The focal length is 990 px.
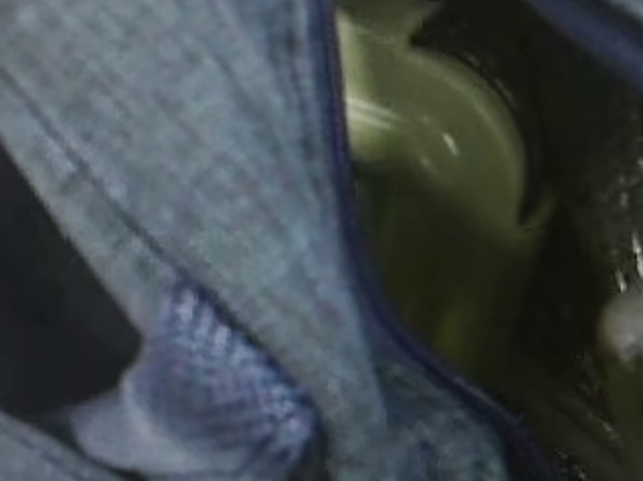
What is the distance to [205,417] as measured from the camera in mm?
96

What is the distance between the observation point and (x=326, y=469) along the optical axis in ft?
0.311

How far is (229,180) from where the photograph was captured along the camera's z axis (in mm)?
97

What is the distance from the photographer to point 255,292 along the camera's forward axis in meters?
0.096

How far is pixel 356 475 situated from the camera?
9.4 cm

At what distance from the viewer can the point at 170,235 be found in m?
0.097

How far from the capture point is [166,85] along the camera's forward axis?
98 millimetres
